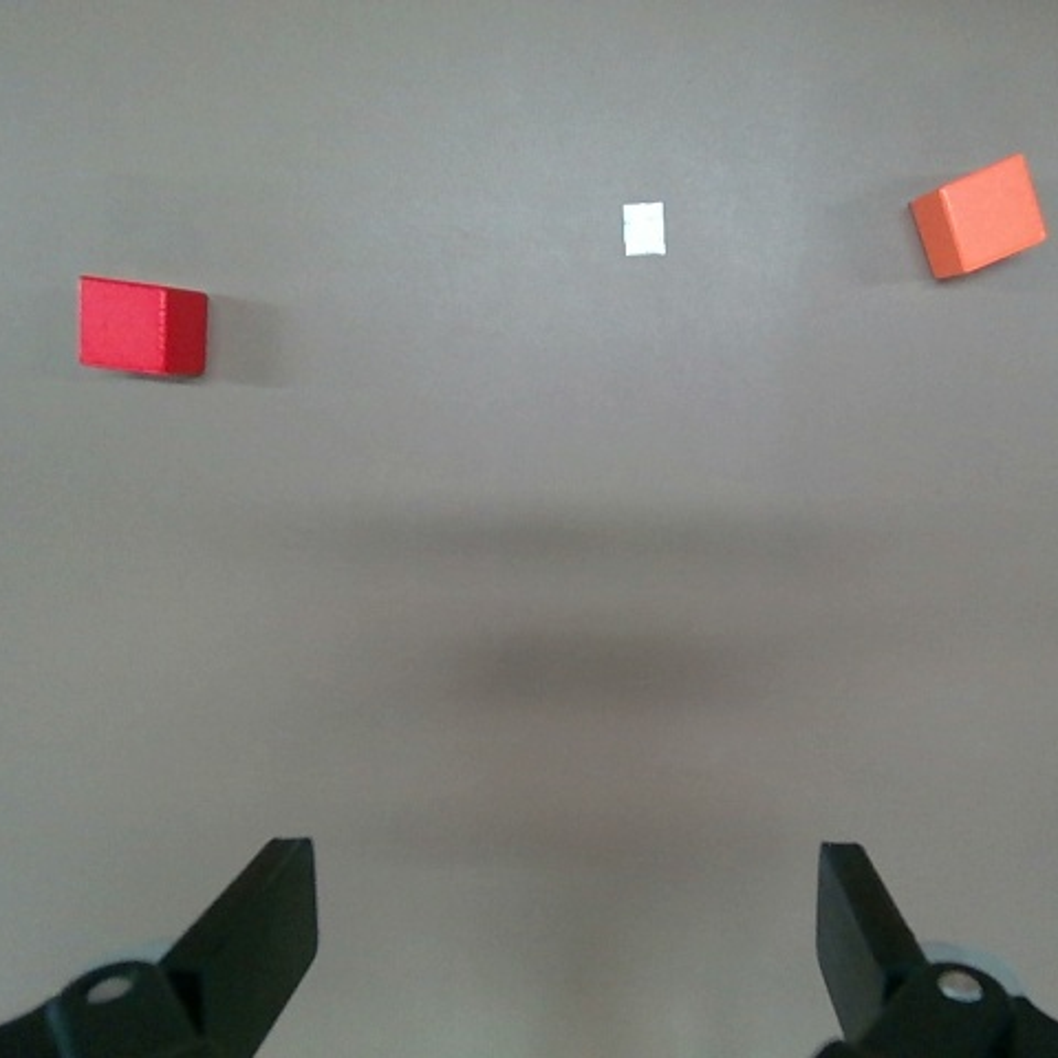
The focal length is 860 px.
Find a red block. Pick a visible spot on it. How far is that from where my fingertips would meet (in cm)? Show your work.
Where the fingertips would meet: at (570, 861), depth: about 16.4 cm
Red block: at (144, 329), depth: about 49.2 cm
Forward = object depth - fingertip depth = 49.2 - 16.4 = 32.8 cm
Right of the fingertips: about -26.8 cm
Down from the fingertips: about -18.4 cm
Total distance = sqrt(forward^2 + right^2 + down^2) = sqrt(32.8^2 + (-26.8)^2 + (-18.4)^2) = 46.2 cm
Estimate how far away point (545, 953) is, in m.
0.64
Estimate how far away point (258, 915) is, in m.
0.13
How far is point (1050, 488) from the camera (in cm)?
56.0
